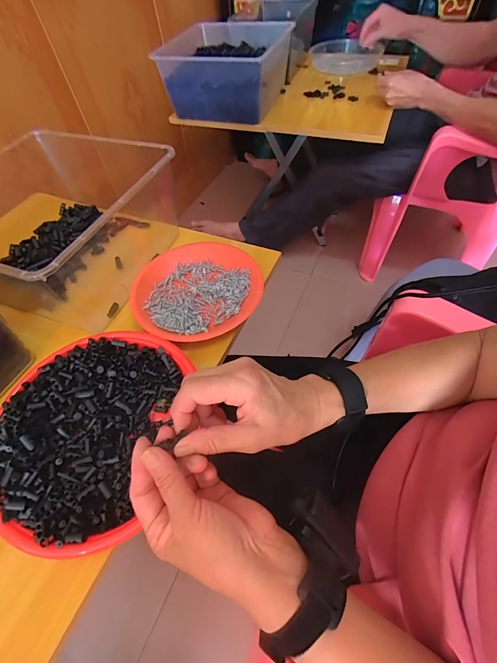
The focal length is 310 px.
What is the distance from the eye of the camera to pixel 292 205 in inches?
40.76

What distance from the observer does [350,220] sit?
1348mm

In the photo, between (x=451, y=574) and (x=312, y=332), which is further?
(x=312, y=332)

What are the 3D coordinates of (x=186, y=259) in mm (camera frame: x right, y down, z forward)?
(-104, -121, 514)

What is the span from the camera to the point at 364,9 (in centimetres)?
122.7

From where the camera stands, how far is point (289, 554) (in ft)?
0.708

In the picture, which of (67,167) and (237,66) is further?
(237,66)

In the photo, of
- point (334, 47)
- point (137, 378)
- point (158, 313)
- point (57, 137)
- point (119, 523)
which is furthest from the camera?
point (334, 47)

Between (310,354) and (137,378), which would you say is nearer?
(137,378)

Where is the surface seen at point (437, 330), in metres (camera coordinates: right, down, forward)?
(0.268, -0.001, 0.435)

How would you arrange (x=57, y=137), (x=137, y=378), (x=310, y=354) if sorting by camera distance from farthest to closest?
(x=310, y=354), (x=57, y=137), (x=137, y=378)

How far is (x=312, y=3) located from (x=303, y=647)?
1.514 metres

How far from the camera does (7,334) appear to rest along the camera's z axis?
0.384m

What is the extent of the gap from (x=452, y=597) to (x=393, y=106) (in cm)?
101.4

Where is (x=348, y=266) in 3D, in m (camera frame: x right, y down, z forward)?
(0.402, -0.258, 1.225)

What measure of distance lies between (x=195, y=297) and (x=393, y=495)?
0.353 m

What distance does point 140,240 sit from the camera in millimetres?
566

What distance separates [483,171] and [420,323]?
674 millimetres

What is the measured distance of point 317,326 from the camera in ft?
3.168

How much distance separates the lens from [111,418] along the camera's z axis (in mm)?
357

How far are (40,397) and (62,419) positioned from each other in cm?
3.9

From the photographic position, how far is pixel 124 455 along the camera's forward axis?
13.04 inches

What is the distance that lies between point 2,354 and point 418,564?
0.505 meters
